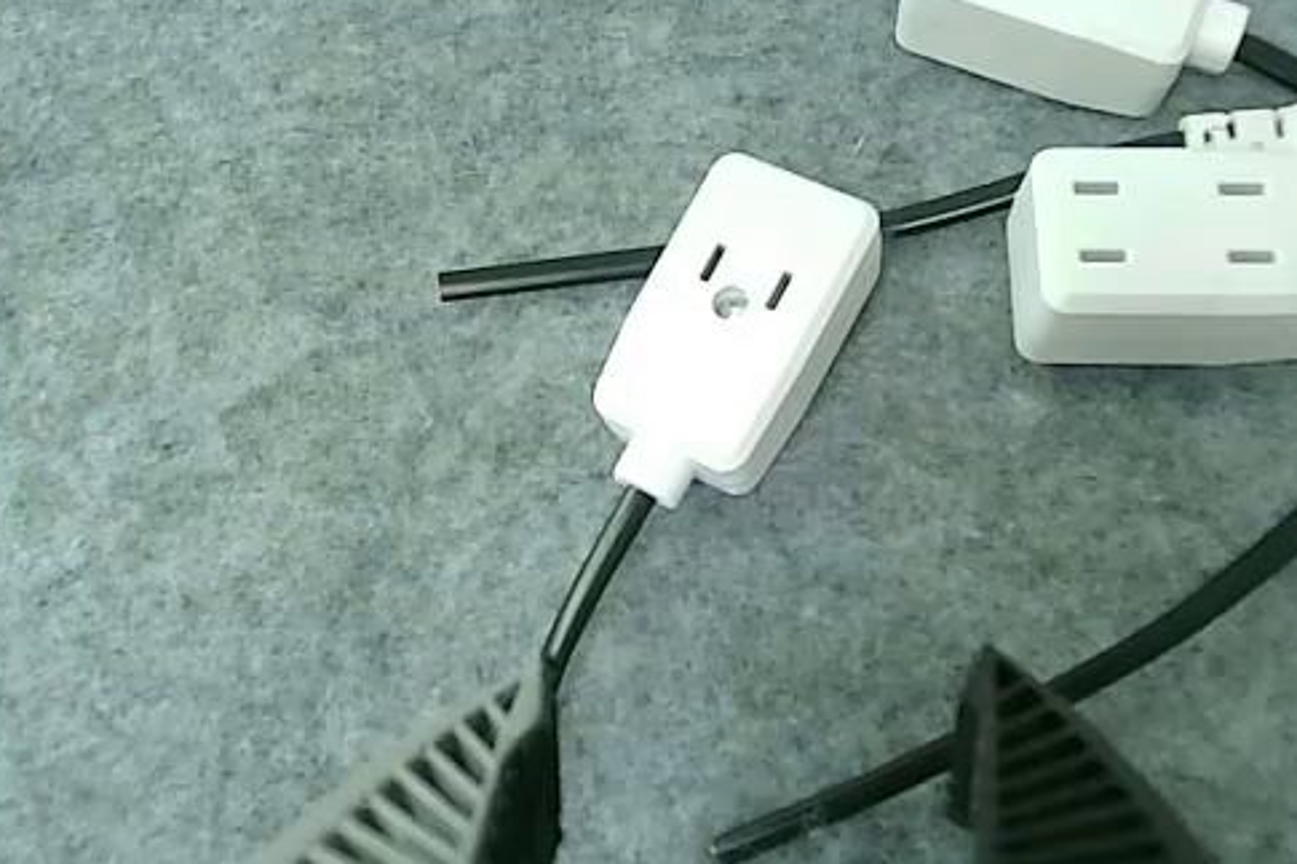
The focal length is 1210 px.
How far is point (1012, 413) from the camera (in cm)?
19.8
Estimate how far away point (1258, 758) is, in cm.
18.0
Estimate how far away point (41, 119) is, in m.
0.233
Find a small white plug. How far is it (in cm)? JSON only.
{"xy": [1151, 255], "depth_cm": 18.3}
